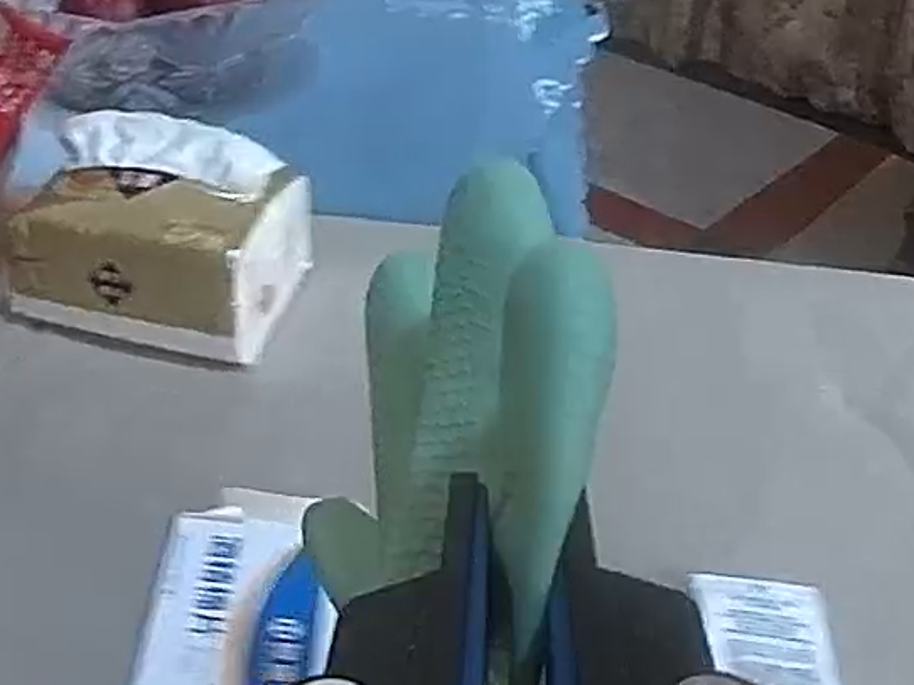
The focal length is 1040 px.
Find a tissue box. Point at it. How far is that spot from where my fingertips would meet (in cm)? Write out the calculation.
Where the fingertips would meet: at (509, 504), depth ~ 13.1 cm
Tissue box: at (169, 231), depth ~ 39.8 cm
Forward = object depth - fingertip depth = 39.8 - 13.1 = 26.7 cm
Right of the fingertips ~ -13.6 cm
Down from the fingertips ~ -3.6 cm
Straight-line distance = sqrt(forward**2 + right**2 + down**2) = sqrt(26.7**2 + (-13.6)**2 + (-3.6)**2) = 30.2 cm
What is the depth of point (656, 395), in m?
0.42
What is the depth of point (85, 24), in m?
0.54
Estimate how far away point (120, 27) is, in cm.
54.3
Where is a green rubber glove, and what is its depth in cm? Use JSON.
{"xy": [469, 331], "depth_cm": 11.4}
